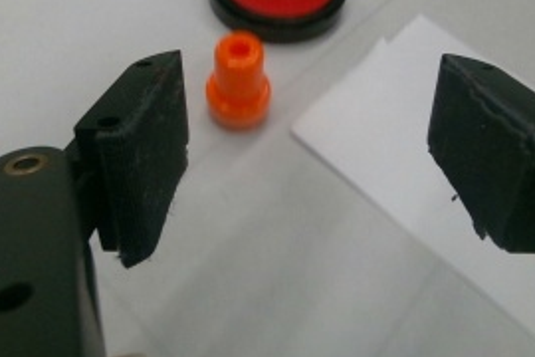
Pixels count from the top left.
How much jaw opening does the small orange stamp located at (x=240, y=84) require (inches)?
1 in
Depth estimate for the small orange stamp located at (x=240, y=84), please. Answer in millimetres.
156 mm
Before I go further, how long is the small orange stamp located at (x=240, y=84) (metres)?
0.04 m
